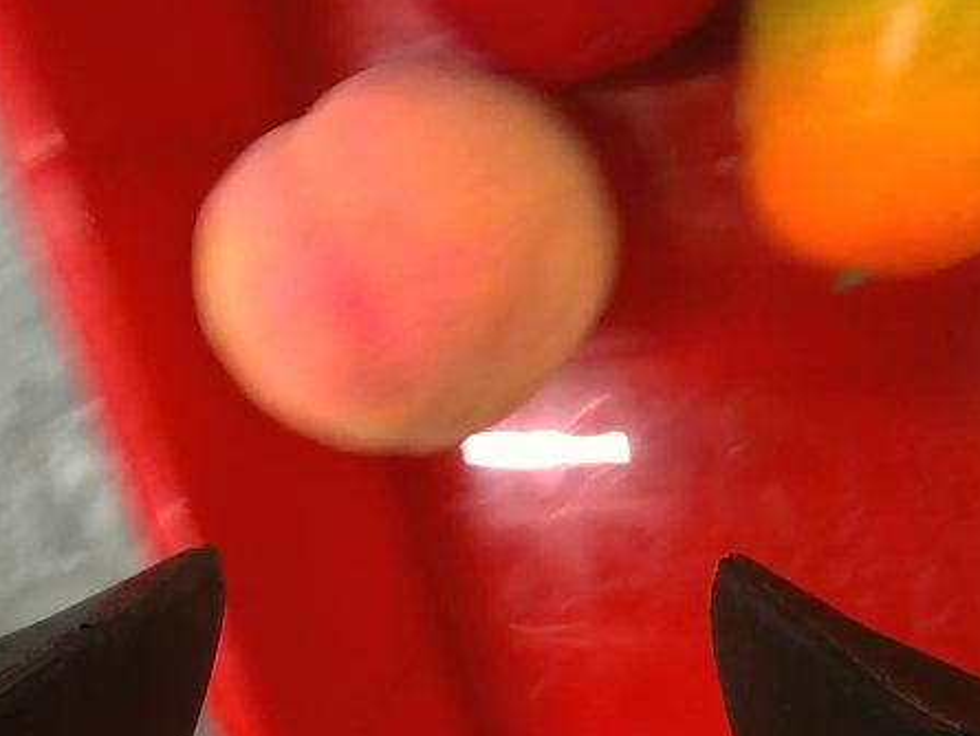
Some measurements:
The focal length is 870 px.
Would you say the tray located at (650,604) is less than 4.5 cm from the gripper's fingertips?
no
